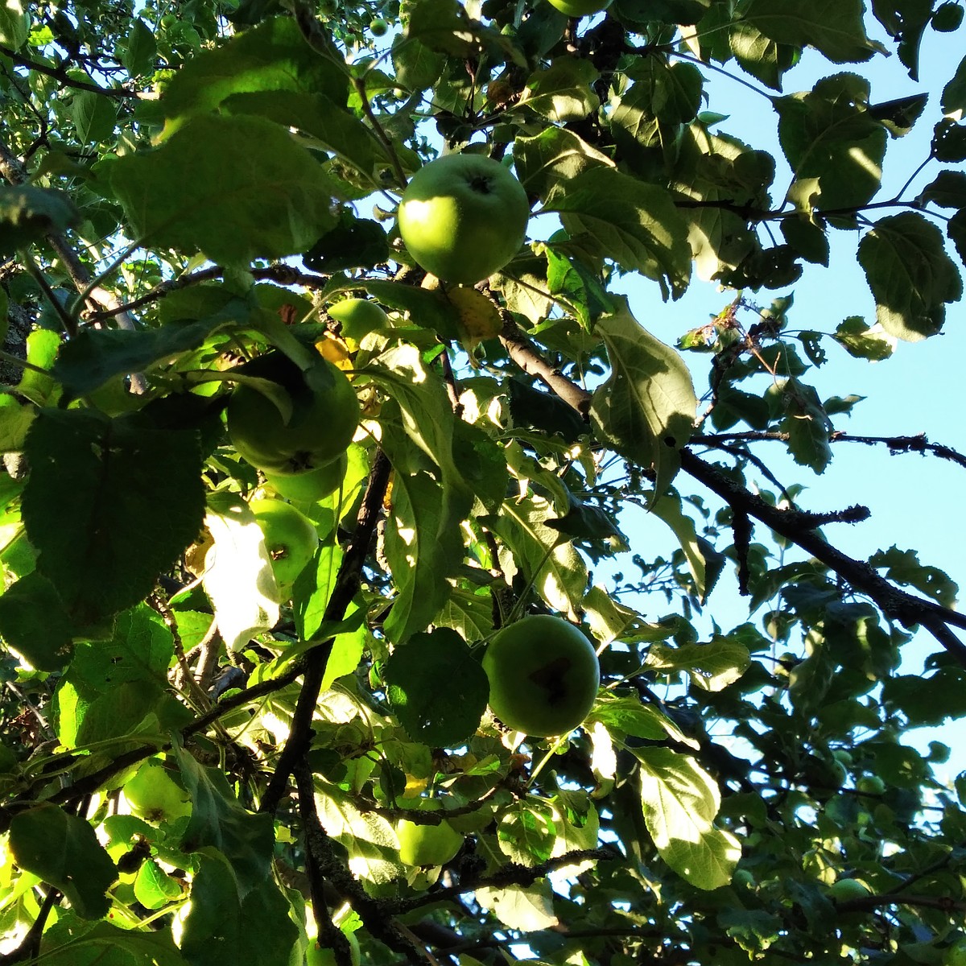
The green leaf located at (x=227, y=191), length end to end? I need it in cm. Use a full sentence.
Measured along its longest side, the green leaf located at (x=227, y=191) is about 9.3 cm.

How far is the small unripe fruit located at (x=427, y=844) away from the yellowing leaf located at (x=474, y=315)? I need it in cm. Use a full sentence.
The segment joining the small unripe fruit located at (x=427, y=844) and the yellowing leaf located at (x=474, y=315) has a length of 39.8 cm.

What gripper opening do I need for the green apple located at (x=304, y=424)? I need it in cm. Use a full sentence.
To grasp the green apple located at (x=304, y=424), the gripper must open about 6.0 cm.

Measure the width of the green leaf located at (x=227, y=191) from the image. I need it in cm. Use a full sentence.
The real-world width of the green leaf located at (x=227, y=191) is close to 6.1 cm.

Looking at the dark shadowed leaf located at (x=108, y=505), how wide is it? I need it in cm. Use a full sentence.
The breadth of the dark shadowed leaf located at (x=108, y=505) is about 7.1 cm.

Next: overall length of the small unripe fruit located at (x=427, y=844). I need it in cm. Use a full sentence.
At its longest, the small unripe fruit located at (x=427, y=844) measures roughly 4.2 cm.

